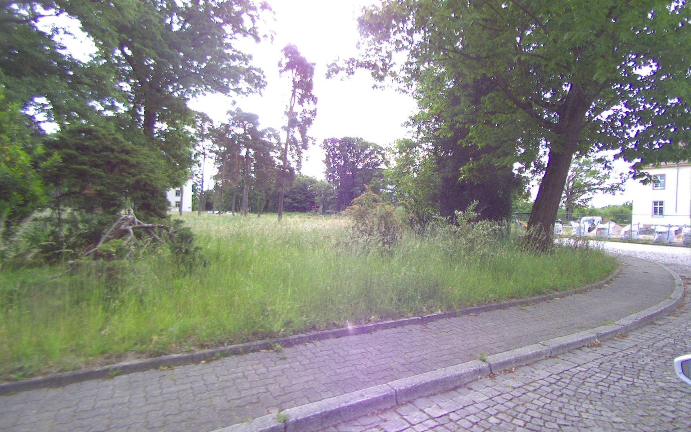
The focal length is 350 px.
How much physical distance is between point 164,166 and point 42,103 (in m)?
21.8

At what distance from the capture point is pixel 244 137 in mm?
59222

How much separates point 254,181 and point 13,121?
55.5 m

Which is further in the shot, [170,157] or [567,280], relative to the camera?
[170,157]

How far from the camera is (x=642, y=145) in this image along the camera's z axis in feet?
30.6

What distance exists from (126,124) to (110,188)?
68.7 ft

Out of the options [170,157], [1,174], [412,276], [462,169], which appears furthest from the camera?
[170,157]

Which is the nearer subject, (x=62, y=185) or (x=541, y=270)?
(x=541, y=270)

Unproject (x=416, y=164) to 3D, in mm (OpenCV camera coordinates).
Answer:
(4259, -3209, 22005)

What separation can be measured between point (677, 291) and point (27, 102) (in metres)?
17.9

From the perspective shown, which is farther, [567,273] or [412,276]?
[567,273]

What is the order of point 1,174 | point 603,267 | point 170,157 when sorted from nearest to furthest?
point 1,174 → point 603,267 → point 170,157

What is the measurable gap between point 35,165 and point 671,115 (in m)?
15.8

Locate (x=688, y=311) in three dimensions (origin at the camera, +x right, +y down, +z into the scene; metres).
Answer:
(5.96, 1.56, 6.20)

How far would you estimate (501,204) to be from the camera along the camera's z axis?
1582 cm

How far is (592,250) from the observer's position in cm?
1119

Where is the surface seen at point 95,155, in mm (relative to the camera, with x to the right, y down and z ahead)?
(-6432, -1545, 9013)

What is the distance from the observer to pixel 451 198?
16120 mm

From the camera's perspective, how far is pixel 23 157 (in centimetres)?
696

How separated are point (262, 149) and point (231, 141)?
5.26 m

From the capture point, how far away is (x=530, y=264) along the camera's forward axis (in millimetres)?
8006

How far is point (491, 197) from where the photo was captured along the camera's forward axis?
52.1 feet

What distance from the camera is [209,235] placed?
33.4ft
